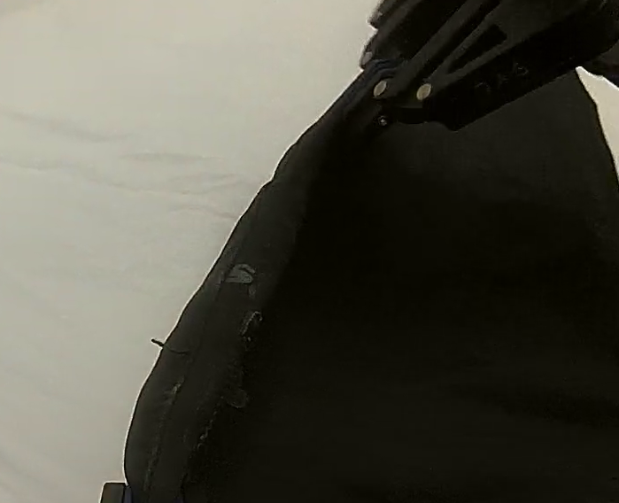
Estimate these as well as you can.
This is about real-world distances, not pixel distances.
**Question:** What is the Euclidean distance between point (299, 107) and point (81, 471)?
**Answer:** Straight line: 28.7cm.

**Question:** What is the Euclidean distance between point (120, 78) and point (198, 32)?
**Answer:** Straight line: 10.5cm.

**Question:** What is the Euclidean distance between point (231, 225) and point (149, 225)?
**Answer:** Straight line: 4.6cm.

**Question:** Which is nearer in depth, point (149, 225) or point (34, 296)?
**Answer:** The closer one is point (34, 296).

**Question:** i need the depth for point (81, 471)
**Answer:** Roughly 19.3cm from the viewpoint.

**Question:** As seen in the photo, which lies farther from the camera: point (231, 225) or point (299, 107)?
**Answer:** Point (299, 107) lies farther out.

